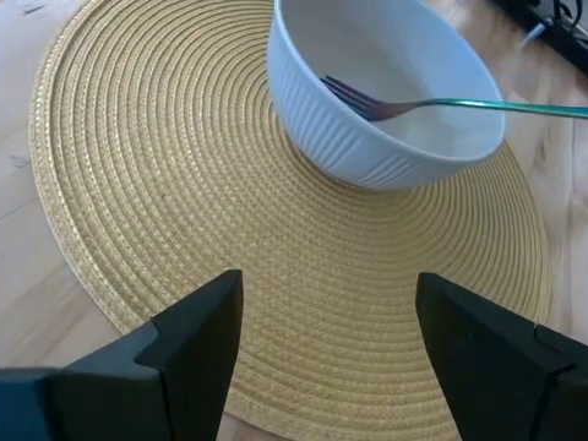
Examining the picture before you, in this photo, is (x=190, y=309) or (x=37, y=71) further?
(x=37, y=71)

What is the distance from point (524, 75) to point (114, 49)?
0.465 m

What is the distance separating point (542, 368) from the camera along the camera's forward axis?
5.9cm

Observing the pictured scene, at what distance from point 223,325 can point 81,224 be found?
12.6 cm

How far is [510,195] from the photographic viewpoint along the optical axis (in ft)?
1.077

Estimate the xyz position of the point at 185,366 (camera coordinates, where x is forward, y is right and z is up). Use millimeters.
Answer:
(65, -18, -24)

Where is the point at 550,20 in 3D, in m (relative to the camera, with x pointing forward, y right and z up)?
(0.555, 0.365, 0.285)

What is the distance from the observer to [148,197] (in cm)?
19.9

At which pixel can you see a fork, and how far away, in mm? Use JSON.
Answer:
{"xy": [395, 108], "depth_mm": 282}

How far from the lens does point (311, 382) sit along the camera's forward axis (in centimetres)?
18.7

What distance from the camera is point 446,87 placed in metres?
0.274

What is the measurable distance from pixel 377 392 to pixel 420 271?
0.083 m

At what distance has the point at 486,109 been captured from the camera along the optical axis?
0.814 ft

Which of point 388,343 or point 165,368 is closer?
point 165,368

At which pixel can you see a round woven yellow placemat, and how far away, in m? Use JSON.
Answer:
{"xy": [190, 184], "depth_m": 0.212}

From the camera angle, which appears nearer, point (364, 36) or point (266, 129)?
point (266, 129)

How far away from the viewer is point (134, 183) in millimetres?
200

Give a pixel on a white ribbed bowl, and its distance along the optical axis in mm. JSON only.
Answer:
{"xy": [360, 150], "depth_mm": 191}

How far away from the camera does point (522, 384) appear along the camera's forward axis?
6.4 cm

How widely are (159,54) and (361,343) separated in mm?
209
